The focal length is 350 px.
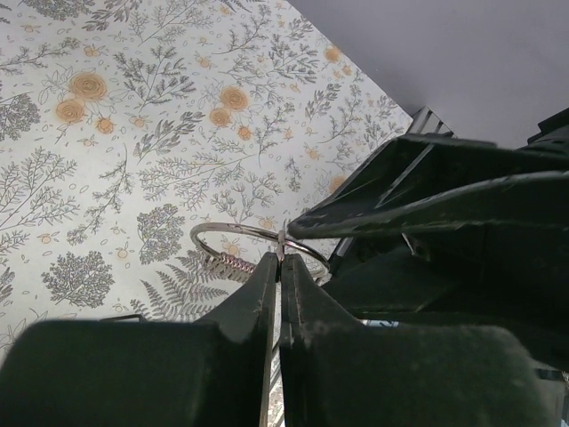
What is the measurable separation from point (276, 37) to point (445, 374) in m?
0.618

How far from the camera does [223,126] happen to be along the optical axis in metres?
0.468

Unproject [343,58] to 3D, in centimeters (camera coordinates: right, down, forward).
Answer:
(10.2, -28.6, 61.6)

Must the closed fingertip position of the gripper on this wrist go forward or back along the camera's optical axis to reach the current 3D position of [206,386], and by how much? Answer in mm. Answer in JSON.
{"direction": "back", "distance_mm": 114}

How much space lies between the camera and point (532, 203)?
0.405 feet

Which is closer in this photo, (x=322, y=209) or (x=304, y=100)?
(x=322, y=209)

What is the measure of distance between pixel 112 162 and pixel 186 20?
25.4 cm

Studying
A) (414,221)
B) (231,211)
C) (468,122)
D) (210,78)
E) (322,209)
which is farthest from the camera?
(468,122)

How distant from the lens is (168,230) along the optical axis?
394 mm

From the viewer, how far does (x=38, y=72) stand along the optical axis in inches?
15.42

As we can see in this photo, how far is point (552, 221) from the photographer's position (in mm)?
123

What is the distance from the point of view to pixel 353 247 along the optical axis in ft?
1.587

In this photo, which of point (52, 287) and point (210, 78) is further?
point (210, 78)

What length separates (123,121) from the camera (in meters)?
0.414

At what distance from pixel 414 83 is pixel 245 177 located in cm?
40.5

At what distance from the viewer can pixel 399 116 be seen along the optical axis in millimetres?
627

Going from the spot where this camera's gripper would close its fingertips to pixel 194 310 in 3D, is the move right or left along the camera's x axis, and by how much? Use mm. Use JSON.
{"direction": "left", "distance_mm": 97}

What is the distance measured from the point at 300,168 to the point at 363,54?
30.9 centimetres

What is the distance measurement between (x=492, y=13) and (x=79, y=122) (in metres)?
0.594

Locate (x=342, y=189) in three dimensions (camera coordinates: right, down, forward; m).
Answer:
(0.027, -0.014, 0.166)

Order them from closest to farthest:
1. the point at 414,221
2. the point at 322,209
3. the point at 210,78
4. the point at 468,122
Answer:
the point at 414,221
the point at 322,209
the point at 210,78
the point at 468,122

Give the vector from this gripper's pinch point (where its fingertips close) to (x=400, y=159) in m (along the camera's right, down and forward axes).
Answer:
(0.062, -0.049, 0.028)

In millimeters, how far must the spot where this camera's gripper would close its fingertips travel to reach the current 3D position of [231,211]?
293

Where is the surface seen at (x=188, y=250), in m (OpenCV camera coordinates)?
(-0.113, 0.037, 0.396)

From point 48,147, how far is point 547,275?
44.4 centimetres

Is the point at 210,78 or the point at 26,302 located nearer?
the point at 26,302

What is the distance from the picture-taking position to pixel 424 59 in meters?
0.607
